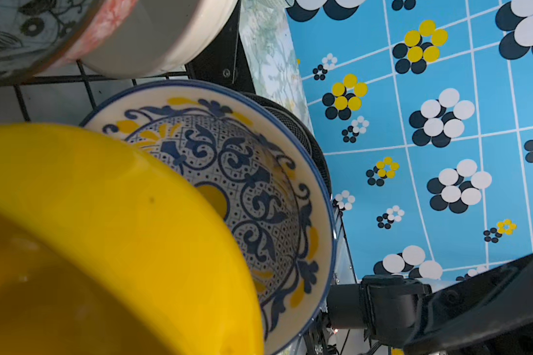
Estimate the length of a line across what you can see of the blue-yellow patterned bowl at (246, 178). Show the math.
Actual span ≈ 10.6 cm
Edges: (149, 83), (324, 299)
Span in pixels = √((324 − 149)² + (299 − 83)²) = 278 px
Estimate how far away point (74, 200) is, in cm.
6.1
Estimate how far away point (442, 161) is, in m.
0.67
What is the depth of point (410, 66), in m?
0.66
